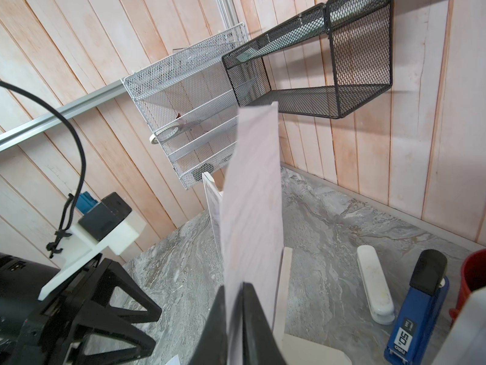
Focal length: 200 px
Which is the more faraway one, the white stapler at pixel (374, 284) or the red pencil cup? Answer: The white stapler, by depth.
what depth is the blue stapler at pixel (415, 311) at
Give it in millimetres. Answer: Around 262 mm.
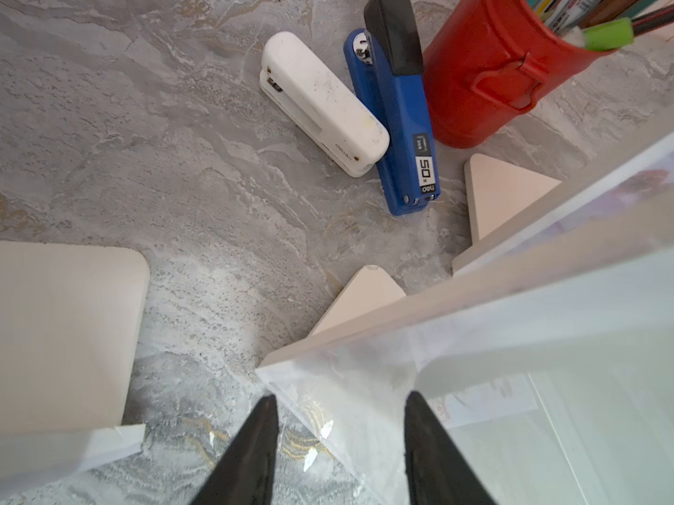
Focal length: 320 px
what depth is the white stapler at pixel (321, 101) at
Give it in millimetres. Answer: Around 212 mm.
